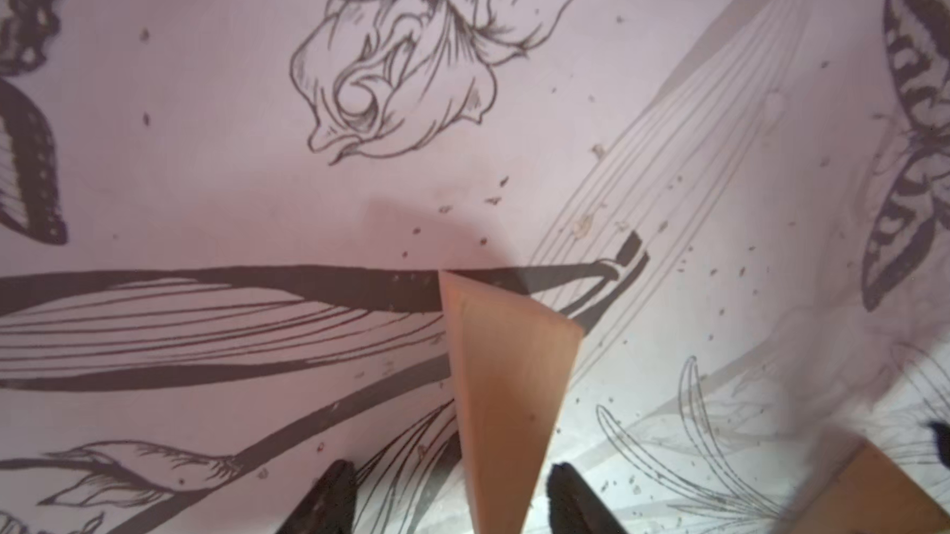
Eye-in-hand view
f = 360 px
Robot, how far up or down in your own frame do you need to shift to line up with the beige wedge at 505,408? Answer in centimeters.
up 3.6
How far should the hand move laterally to line up with the beige wedge at 505,408? Answer in centimeters.
right 1.0
